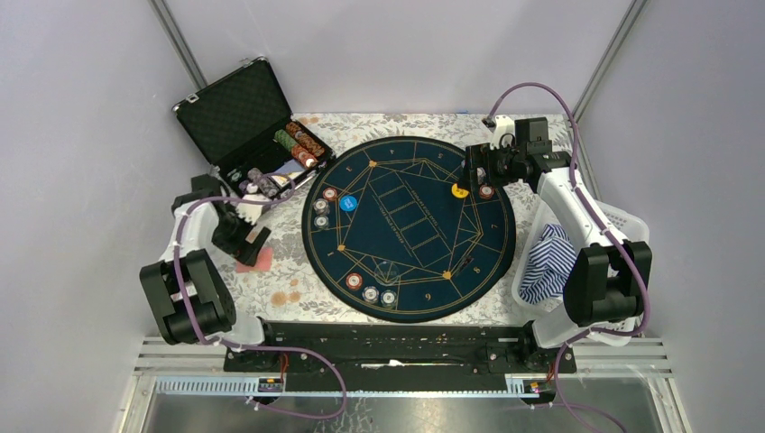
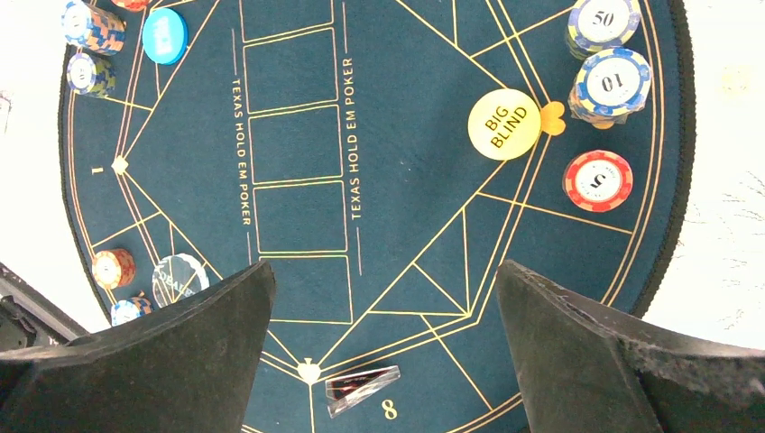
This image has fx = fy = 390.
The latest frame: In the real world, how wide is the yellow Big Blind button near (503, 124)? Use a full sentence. A grasp on the yellow Big Blind button near (503, 124) requires a jaw opening of about 50 millimetres.
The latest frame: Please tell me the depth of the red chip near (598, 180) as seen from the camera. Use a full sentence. Along the camera's viewing axis, the red chip near (598, 180) is 253 millimetres out.
